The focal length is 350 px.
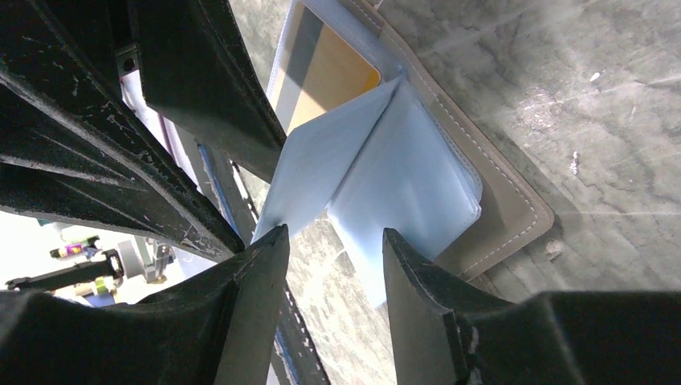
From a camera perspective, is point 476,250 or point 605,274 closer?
point 605,274

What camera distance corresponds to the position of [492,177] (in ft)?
0.41

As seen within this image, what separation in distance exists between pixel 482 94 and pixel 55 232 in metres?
2.96

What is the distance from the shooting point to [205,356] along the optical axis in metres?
0.06

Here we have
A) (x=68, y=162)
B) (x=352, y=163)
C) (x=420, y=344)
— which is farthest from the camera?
(x=352, y=163)

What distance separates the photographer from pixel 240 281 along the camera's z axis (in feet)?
0.28

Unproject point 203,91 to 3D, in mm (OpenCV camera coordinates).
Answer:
(-52, -36, 126)

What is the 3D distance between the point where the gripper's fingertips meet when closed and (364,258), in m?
0.04

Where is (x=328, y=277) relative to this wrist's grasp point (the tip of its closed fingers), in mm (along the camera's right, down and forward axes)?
(-7, 41, 90)

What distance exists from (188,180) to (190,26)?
0.05 m

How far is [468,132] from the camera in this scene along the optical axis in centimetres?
12.9

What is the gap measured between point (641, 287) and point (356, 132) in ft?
0.34

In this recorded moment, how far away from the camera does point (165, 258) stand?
2.858 ft

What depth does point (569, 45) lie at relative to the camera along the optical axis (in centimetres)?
9.7

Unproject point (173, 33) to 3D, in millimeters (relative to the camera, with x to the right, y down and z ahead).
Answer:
(-57, -52, 114)

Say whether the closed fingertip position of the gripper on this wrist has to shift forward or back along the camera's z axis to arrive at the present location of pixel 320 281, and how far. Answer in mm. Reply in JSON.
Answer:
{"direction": "forward", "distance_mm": 101}

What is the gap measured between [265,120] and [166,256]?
852 mm

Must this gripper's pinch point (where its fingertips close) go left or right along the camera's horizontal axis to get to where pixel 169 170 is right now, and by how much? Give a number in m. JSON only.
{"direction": "left", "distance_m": 0.043}

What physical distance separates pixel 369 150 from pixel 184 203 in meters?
0.08

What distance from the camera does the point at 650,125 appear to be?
88 mm

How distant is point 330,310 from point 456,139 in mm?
166

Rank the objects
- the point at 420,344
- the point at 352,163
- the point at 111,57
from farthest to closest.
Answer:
the point at 352,163, the point at 111,57, the point at 420,344

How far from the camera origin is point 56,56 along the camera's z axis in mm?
76

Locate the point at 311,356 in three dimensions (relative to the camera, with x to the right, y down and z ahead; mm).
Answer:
(-30, 142, 297)

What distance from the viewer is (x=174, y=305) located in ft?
0.22

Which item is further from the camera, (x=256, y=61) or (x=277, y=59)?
(x=256, y=61)

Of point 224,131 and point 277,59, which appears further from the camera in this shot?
point 277,59
